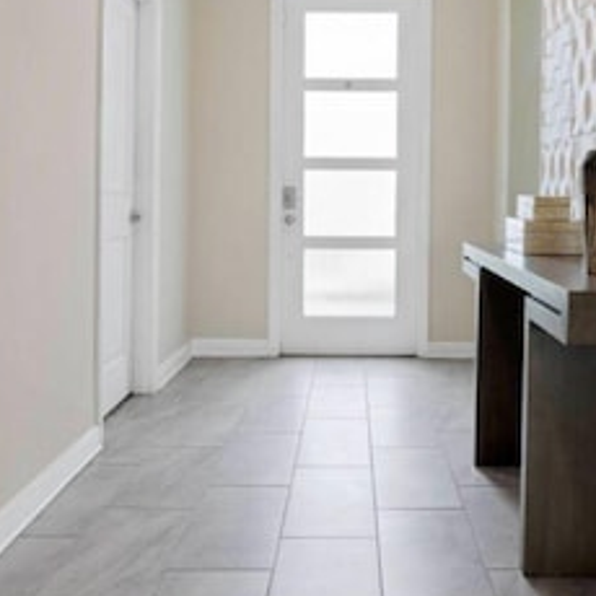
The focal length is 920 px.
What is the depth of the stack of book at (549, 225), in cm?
295.9
